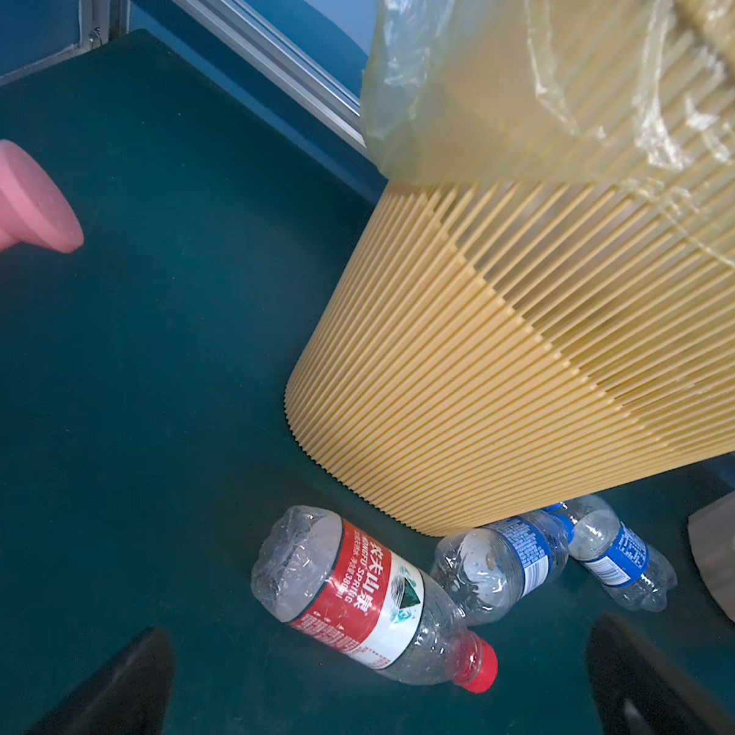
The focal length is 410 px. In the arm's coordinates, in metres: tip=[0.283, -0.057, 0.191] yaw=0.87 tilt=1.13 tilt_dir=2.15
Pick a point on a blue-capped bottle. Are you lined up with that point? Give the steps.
Blue-capped bottle: pixel (493, 562)
Where the gripper would land if it went straight down: (192, 676)
Gap right in the image ≈ 0.177 m
Gap up in the image ≈ 0.063 m
Image right, in the arm's axes = (cos(yaw), sin(yaw)) = (cos(0.87), sin(0.87)) = (0.645, 0.764)
Image up, in the arm's axes = (-sin(yaw), cos(yaw)) = (-0.764, 0.645)
Move = gap right × image right + gap up × image up = 0.177 × (0.645, 0.764) + 0.063 × (-0.764, 0.645) = (0.066, 0.176) m
Target = tip + move = (0.283, -0.057) + (0.066, 0.176) = (0.349, 0.119) m
Distance to move = √(0.066² + 0.176²) = 0.188 m
Lined up (within 0.02 m)? 0.188 ≥ 0.02, so no
